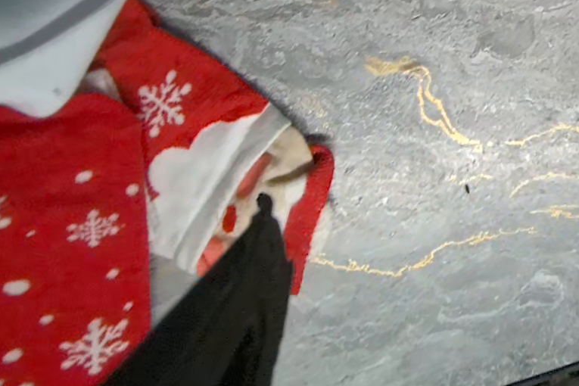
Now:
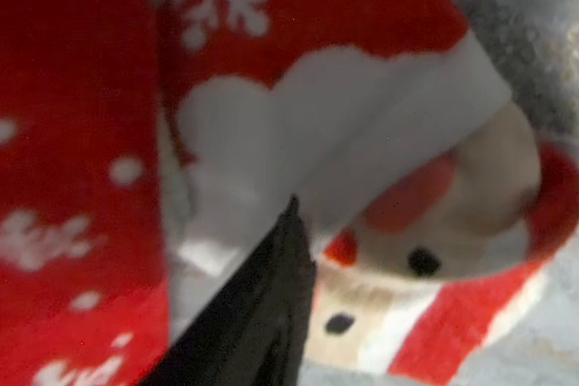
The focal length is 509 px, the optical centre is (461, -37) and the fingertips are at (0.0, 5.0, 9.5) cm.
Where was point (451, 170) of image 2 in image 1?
[266, 162]
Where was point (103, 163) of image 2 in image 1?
[123, 186]
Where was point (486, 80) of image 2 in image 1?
[277, 120]
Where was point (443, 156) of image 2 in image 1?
[261, 157]
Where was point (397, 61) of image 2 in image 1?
[239, 122]
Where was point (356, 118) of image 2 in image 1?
[225, 152]
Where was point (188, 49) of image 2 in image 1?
[152, 137]
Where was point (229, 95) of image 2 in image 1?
[171, 156]
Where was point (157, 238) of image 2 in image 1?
[145, 228]
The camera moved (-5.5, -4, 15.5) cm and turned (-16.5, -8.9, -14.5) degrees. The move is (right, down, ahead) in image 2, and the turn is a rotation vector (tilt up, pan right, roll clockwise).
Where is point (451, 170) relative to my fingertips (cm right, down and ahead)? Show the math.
Same point in image 1: (266, 162)
Lens distortion: small
Without the rotation = (266, 162) rotated by (16.5, 8.9, 14.5) degrees = (338, -37)
Disparity in y = -37 - 170 = -207 px
Pixels from centre = -37 - (-37) = 0 px
Depth = (focal length * move down - pixels from centre * move ahead) / disparity = (509 * (-4) - 0 * 15.5) / (-207) = (-2036 - 0) / (-207) = -2036 / (-207) = 9.8 cm
Right of the camera ≈ -0.2 cm
Down from the camera ≈ 3.8 cm
Offset = (right, down, depth) - fingertips = (-0.2, 3.8, 9.8) - (0.0, 5.0, 9.5) = (-0.2, -1.2, 0.3) cm
If I closed now, would that point be between the fingertips? maybe
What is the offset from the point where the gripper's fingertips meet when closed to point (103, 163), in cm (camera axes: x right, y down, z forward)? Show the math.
Same point in image 1: (123, 186)
Lens distortion: small
Without the rotation = (123, 186) rotated by (16.5, 8.9, 14.5) degrees = (220, -51)
Disparity in y = -51 - 163 = -214 px
Pixels from centre = -51 - (-37) = -14 px
Depth = (focal length * move down - pixels from centre * move ahead) / disparity = (509 * (-4) - (-14) * 15.5) / (-214) = (-2036 - (-217)) / (-214) = -1819 / (-214) = 8.5 cm
Right of the camera ≈ -6.0 cm
Down from the camera ≈ 3.1 cm
Offset = (right, down, depth) - fingertips = (-6.0, 3.1, 8.5) - (0.0, 5.0, 9.5) = (-6.0, -1.9, -1.0) cm
If I closed now, would that point be between the fingertips? no
